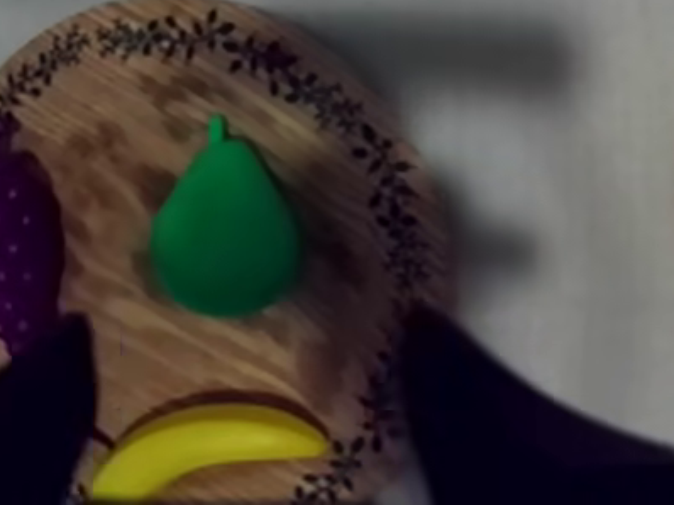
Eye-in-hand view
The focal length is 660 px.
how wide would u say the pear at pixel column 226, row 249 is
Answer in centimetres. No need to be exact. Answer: 6 centimetres
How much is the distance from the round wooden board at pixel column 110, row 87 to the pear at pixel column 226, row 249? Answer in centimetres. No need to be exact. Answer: 12 centimetres
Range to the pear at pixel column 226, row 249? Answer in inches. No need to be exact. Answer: 11 inches
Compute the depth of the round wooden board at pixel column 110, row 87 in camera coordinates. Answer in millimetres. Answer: 332 millimetres
